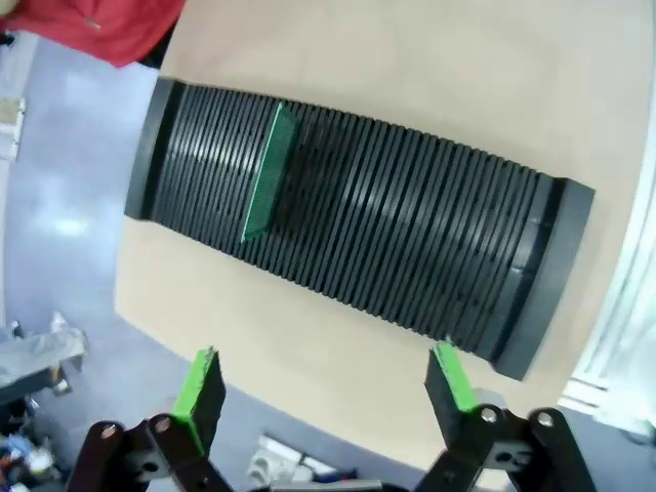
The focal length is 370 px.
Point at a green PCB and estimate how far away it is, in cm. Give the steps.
Position in the image: (281, 138)
Edge pixels: (253, 237), (288, 110)
Span in pixels = sqrt((288 - 253)^2 + (237 - 110)^2) = 132 px
True span ≈ 12.4 cm
Distance = focal length * true span / span in pixels = 370 * 12.4 / 132 = 34.8 cm
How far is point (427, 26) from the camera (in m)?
0.327
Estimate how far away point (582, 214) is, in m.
0.257
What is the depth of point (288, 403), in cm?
41.7
